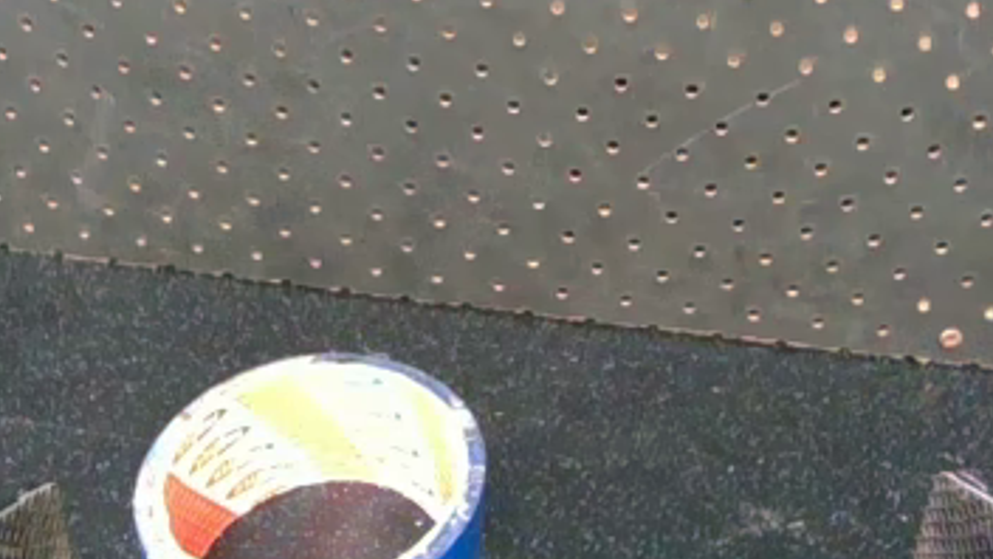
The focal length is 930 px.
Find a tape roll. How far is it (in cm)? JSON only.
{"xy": [311, 478], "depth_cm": 30.0}
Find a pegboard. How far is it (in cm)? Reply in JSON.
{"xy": [819, 29], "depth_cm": 31.8}
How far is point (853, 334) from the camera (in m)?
0.368
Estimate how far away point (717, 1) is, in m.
0.319
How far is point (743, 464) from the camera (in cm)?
31.9
